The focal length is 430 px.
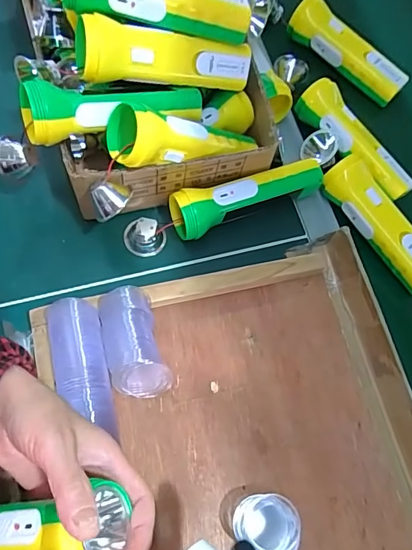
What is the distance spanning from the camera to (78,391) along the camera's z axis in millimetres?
353

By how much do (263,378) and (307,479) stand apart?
0.326 feet

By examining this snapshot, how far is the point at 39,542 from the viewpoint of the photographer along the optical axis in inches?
9.85

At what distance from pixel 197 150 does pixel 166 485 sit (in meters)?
0.31

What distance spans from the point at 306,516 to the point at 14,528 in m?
0.25

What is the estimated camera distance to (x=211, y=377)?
414 millimetres

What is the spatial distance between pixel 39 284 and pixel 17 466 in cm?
20.5

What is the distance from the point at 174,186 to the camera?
1.464 feet

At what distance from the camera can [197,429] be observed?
0.39m

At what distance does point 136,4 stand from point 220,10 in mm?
77

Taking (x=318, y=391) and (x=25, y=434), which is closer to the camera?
(x=25, y=434)

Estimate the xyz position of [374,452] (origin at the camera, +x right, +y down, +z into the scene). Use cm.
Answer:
(15.6, 16.5, 39.6)

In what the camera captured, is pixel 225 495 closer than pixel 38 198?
Yes

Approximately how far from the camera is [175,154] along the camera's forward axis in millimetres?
403

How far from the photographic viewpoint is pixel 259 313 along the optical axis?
44.3 cm

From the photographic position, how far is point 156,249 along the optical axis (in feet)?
1.52

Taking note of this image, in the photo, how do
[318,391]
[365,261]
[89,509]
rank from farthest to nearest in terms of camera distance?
[365,261]
[318,391]
[89,509]

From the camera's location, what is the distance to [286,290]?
1.490 ft

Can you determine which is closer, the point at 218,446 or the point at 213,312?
the point at 218,446

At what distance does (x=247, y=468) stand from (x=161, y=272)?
0.696 feet

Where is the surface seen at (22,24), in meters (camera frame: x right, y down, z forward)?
(-0.225, -0.305, 0.546)

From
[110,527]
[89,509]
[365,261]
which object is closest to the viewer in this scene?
[89,509]

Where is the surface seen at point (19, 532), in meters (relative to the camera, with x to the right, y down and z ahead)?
(-0.118, 0.162, 0.258)
